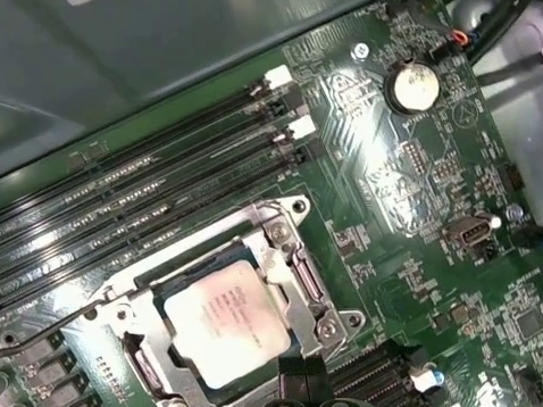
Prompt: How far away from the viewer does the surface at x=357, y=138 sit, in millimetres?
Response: ~190 mm

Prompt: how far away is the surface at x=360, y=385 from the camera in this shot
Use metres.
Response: ~0.19 m

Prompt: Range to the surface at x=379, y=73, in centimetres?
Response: ~19 cm

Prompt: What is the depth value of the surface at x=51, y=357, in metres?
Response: ~0.18 m

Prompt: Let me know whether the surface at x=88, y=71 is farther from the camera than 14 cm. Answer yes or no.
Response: No

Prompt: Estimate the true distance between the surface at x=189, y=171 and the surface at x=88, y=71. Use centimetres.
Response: ~7 cm

